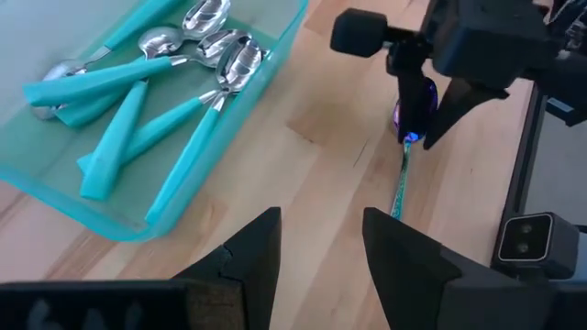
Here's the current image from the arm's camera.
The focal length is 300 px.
### What's the distance between the gripper's fingertips and the utensil at x=148, y=13 (cm)? Write numbers in words.
twenty-nine centimetres

### Sideways distance, fingertips to the blue bin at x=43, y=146 (cm)? Write numbers in words.
twenty-two centimetres left

### Along the approach direction, how far is the teal handle at x=101, y=174 past the fingertips (cm)? Write numbers in words.
eleven centimetres

### How far away along the pointing direction is the blue bin from the gripper fingertips (cm)? Write numbers in words.
fourteen centimetres

### How far to the side of the end effector does the teal handle at x=101, y=174 lie (cm)? Write numbers in words.
sixteen centimetres left

